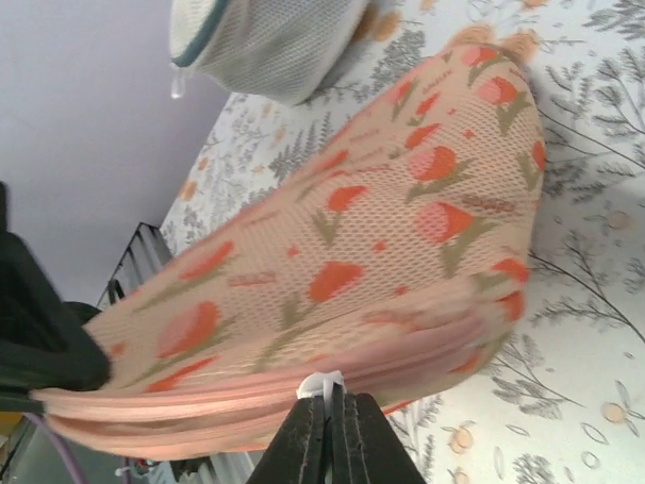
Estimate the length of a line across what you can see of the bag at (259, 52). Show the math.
True size ≈ 15.1 cm
Opposite edges: (171, 52), (341, 52)
Size in pixels = 341 - 171 = 170 px
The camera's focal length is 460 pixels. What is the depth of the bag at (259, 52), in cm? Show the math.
Distance from the camera = focal length · true size / size in pixels = 460 · 15.1 / 170 = 40.9 cm
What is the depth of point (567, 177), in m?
0.242
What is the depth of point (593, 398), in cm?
20.3
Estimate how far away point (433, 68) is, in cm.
29.3
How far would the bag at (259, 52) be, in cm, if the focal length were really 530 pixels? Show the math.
Distance from the camera = focal length · true size / size in pixels = 530 · 15.1 / 170 = 47.1 cm
